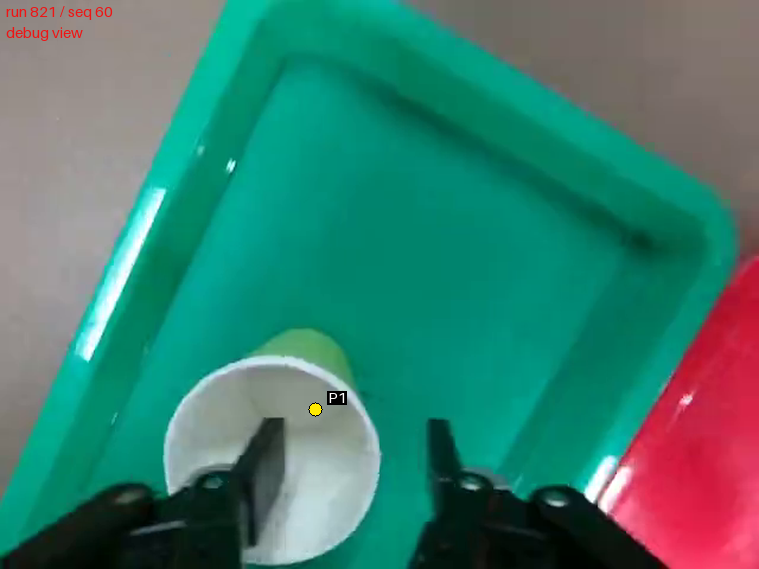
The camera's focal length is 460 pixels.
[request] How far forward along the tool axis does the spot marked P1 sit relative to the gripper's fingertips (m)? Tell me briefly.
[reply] Something like 0.055m.
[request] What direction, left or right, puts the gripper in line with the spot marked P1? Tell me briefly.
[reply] Going by the photo, left.
